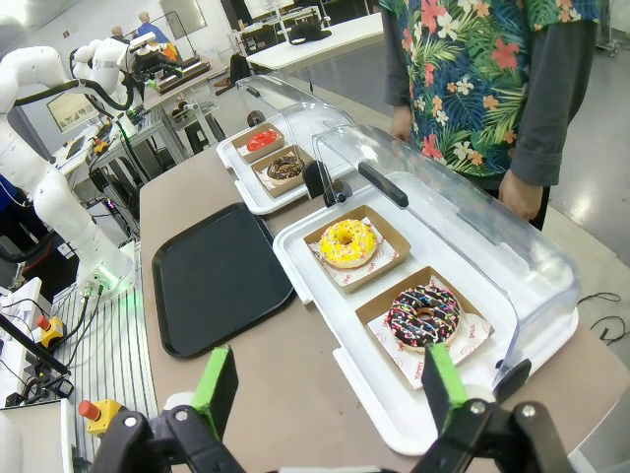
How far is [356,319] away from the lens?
498 millimetres

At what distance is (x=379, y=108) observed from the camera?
9.304 feet

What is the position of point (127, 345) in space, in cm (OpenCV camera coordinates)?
(-48.9, 26.4, 81.1)

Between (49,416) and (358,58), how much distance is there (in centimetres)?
452.9

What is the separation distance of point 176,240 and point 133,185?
201.3 centimetres

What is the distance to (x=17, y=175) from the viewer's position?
2.171 ft

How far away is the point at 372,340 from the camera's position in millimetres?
468

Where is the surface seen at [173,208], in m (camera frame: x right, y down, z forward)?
(-0.380, -0.095, 0.898)

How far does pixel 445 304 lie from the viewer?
1.400ft

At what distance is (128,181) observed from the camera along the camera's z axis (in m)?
2.398

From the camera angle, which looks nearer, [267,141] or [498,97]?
[498,97]

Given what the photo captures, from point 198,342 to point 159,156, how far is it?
7.107ft

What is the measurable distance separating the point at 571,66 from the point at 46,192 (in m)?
1.135

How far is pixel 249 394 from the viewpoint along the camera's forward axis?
467mm

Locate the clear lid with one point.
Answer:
[492,237]

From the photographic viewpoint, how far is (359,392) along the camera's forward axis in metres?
0.398

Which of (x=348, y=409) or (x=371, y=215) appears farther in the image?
(x=371, y=215)

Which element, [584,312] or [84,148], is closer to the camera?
[584,312]
